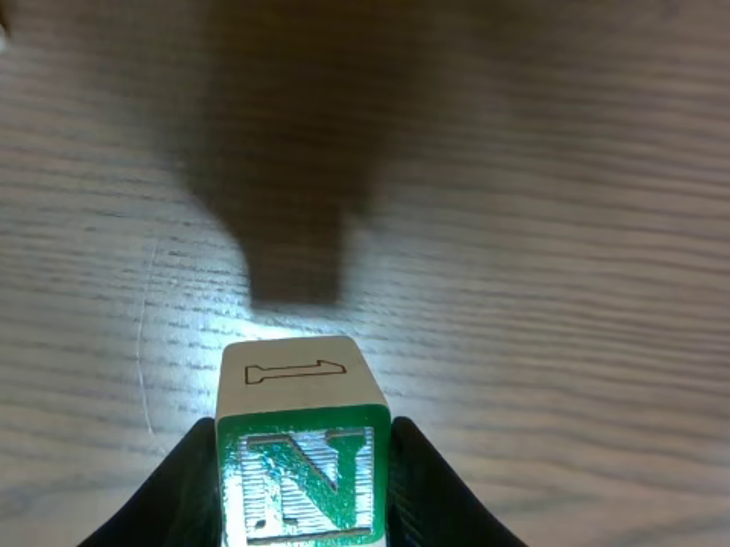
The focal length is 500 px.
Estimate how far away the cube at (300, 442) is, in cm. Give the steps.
True size ~ 2.8 cm
Opposite edges: (218, 442), (388, 442)
Size in the image = 388 - 218 = 170 px
Distance = focal length * true size / size in the image = 500 * 2.8 / 170 = 8.2 cm
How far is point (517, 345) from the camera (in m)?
0.14
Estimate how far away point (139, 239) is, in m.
0.13
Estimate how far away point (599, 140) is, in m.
0.12
